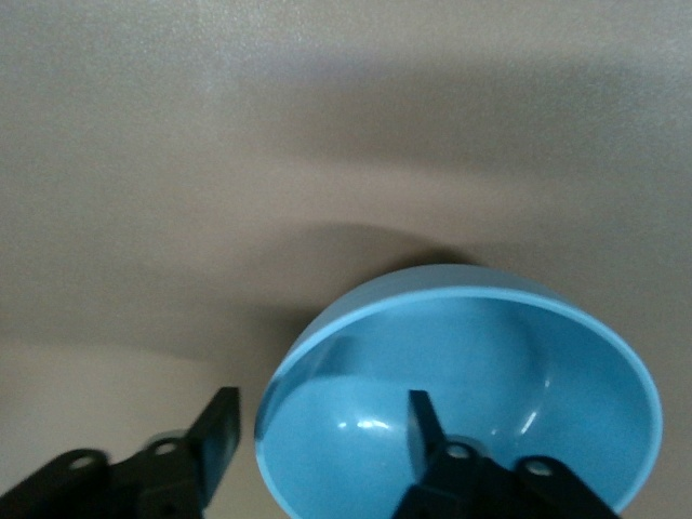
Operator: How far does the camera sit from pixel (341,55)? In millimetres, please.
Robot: 140 mm.
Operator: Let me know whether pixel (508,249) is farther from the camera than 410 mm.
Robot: No.
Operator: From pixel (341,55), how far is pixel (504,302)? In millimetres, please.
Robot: 112 mm.
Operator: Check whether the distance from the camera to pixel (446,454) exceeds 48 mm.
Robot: Yes.
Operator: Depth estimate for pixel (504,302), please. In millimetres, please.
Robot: 171 mm.
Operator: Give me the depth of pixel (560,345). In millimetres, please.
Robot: 161 mm.
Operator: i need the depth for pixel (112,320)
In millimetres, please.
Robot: 192 mm.
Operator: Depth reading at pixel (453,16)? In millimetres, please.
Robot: 133 mm.
